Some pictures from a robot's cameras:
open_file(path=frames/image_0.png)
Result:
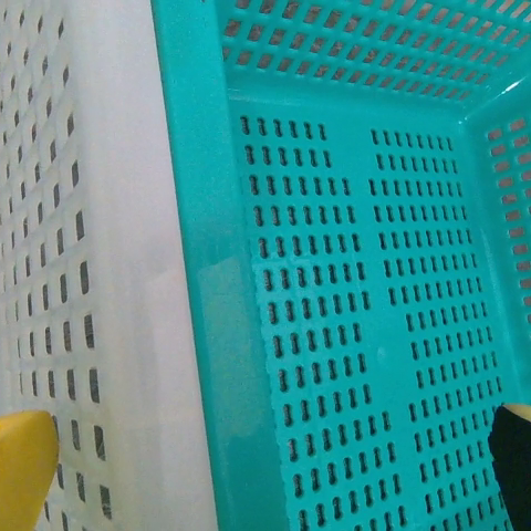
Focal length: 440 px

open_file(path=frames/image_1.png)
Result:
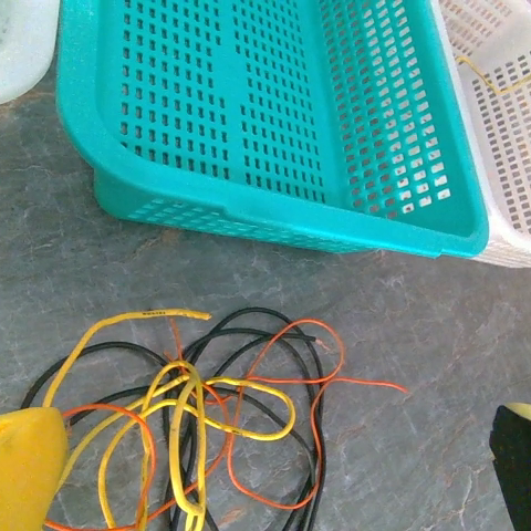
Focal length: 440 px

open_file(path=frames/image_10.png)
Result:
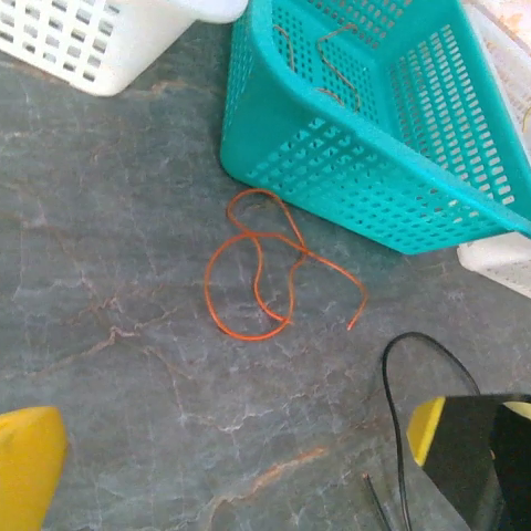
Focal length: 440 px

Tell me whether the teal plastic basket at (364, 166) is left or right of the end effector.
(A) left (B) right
B

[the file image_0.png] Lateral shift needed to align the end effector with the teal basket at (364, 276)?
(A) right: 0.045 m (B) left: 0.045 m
A

